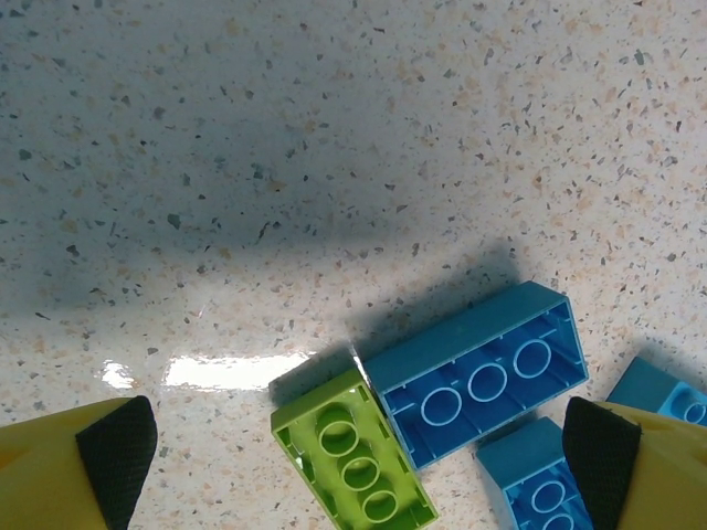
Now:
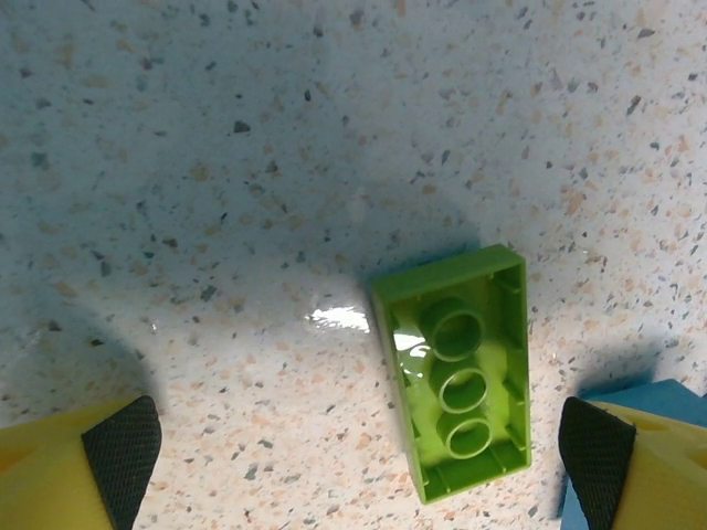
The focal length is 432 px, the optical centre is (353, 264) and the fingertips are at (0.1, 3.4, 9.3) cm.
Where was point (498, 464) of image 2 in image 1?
[414, 521]
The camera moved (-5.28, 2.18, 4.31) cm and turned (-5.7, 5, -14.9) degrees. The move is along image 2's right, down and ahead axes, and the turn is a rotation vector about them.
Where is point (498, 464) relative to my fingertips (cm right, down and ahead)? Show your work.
Match in image 1: (414, 521)
Lens distortion: small
Corrected for the turn = (414, 521) rotated by (5.7, -5, 14.9) degrees = (315, 468)
Parallax in x = 315 - 498 = -183 px
Pixels from centre = 315 - 353 = -38 px
Depth = (focal length * move right - pixels from centre * move ahead) / parallax = (432 * (-5.28) - (-38) * 4.31) / (-183) = (-2280.96 - (-163.78)) / (-183) = -2117.18 / (-183) = 11.6 cm
Right of the camera = (x - centre x) * depth / focal length = (498 - 353) * 11.6 / 432 = 3.9 cm
Down from the camera = (y - centre y) * depth / focal length = (464 - 264) * 11.6 / 432 = 5.4 cm
From the fingertips = (right, down, depth) - fingertips = (3.9, 5.4, 11.6) - (0.1, 3.4, 9.3) = (3.8, 2.0, 2.3) cm
Is that point where the fingertips would close? no
